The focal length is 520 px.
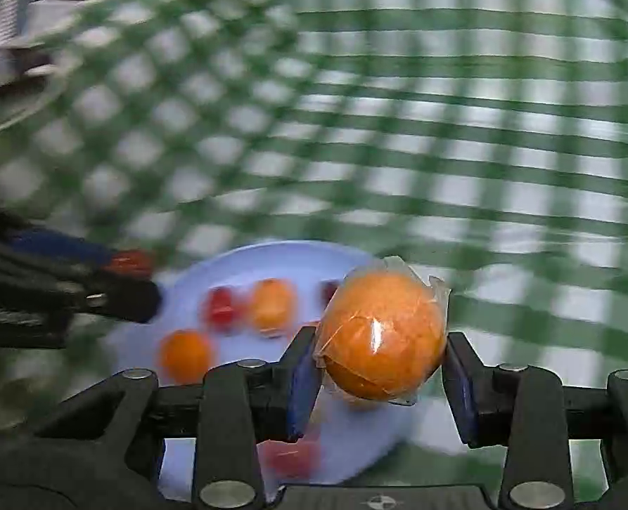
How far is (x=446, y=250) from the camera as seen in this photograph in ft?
1.284

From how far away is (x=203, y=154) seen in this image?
515 mm

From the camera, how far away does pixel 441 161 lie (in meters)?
0.472

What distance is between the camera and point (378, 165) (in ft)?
1.593

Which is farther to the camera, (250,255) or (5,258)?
(250,255)

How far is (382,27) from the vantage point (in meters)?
0.591

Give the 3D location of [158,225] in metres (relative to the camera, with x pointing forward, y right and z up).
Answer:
(0.458, -0.140, 0.025)

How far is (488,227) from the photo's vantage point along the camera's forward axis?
0.400 metres

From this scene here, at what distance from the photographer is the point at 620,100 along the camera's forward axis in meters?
0.459

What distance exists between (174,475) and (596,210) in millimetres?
368

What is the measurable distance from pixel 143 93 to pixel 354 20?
0.280m

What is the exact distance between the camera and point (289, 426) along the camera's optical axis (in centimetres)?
9.5

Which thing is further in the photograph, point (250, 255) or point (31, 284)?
point (250, 255)

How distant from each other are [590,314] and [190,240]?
0.321 m

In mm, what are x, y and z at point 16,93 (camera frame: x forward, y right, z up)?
(405, -275, 138)

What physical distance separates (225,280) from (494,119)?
31.7cm

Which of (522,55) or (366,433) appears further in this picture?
(522,55)

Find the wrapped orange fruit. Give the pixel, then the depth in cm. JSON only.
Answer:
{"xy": [384, 343], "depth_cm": 12.7}
